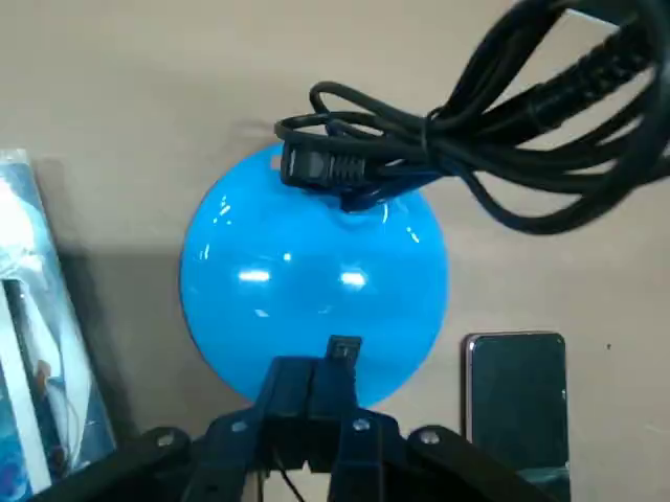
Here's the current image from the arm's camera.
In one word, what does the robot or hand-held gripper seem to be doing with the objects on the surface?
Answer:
Grasping
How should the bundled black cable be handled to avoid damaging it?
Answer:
Hold the plug, don't yank
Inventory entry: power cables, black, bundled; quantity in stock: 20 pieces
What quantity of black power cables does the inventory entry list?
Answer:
20 pieces
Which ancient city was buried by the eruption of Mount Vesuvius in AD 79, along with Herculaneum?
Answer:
The city of Pompeii was buried by the eruption.
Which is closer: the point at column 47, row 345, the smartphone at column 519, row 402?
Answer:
The point at column 47, row 345
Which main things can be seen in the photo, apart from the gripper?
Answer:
Blue round object, black cable, phone, glossy package
